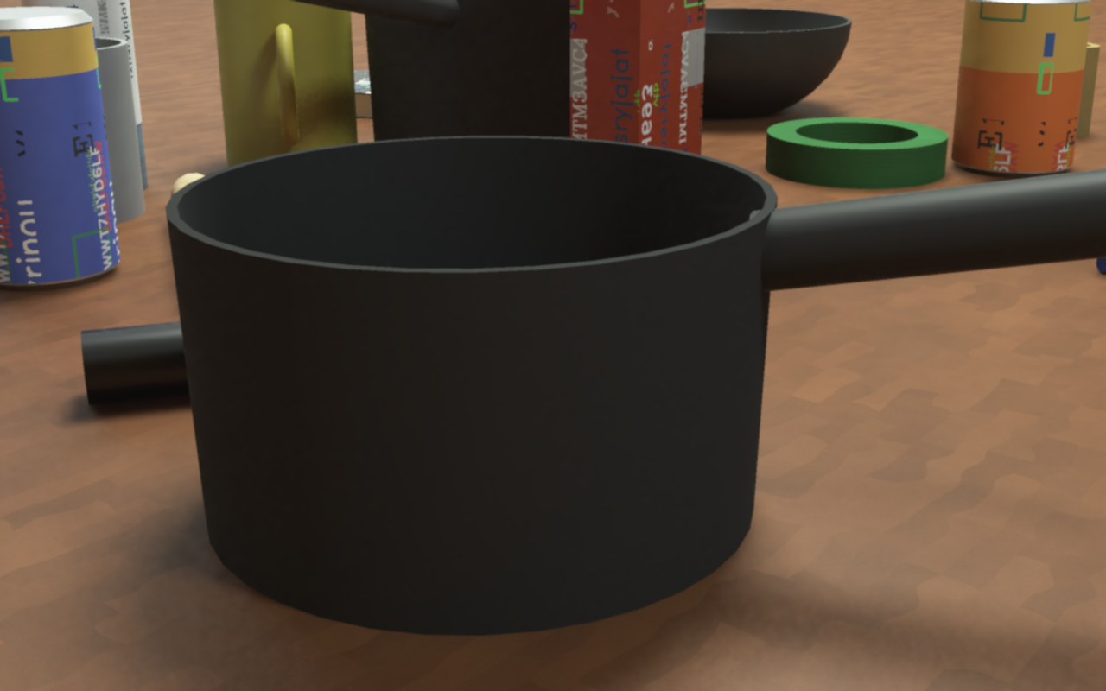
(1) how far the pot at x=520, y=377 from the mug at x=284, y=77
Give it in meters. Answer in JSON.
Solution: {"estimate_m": 0.543}
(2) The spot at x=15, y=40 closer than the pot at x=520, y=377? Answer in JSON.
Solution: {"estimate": false}
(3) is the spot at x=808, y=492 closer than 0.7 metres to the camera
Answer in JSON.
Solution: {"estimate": true}
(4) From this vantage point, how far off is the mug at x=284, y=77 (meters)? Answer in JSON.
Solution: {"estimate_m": 0.813}
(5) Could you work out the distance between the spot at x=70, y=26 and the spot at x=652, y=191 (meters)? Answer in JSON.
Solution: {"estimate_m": 0.302}
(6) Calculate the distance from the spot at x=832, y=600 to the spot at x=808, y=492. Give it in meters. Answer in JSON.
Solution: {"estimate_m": 0.066}
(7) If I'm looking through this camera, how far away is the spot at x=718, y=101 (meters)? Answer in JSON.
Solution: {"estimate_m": 1.023}
